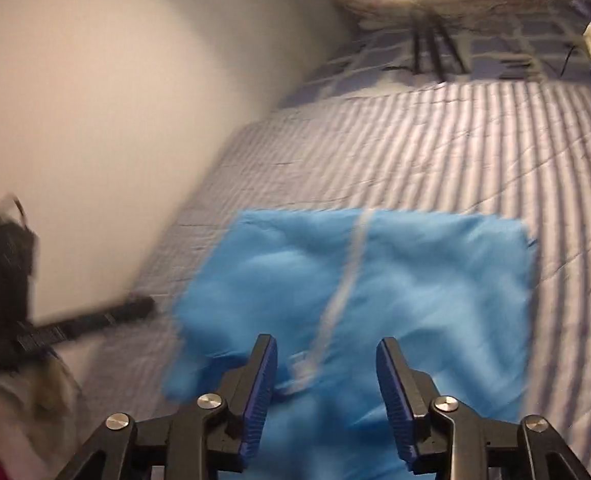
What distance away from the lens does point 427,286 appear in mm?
225

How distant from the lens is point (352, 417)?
19.0 cm

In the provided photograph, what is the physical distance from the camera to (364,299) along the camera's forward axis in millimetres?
248

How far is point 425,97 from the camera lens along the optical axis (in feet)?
1.413

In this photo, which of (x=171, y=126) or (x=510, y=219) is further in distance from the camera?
(x=171, y=126)

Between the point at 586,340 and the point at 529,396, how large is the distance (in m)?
0.060

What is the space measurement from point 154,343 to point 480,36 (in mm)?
937

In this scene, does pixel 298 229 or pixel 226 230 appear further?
pixel 226 230

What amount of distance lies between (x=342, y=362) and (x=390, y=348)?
13.2 cm

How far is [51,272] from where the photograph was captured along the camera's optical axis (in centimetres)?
42.8

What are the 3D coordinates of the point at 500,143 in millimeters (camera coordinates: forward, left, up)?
(298, -234, 115)

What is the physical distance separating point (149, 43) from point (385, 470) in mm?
731

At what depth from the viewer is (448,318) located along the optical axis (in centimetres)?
20.0

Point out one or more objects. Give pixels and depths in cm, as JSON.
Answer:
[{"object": "pale wall", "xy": [89, 109], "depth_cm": 44.3}]

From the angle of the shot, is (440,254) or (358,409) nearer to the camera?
(358,409)

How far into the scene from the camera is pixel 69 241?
17.82 inches

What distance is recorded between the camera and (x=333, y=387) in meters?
0.212

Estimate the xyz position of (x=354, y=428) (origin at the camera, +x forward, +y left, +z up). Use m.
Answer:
(0.183, -0.038, -0.127)
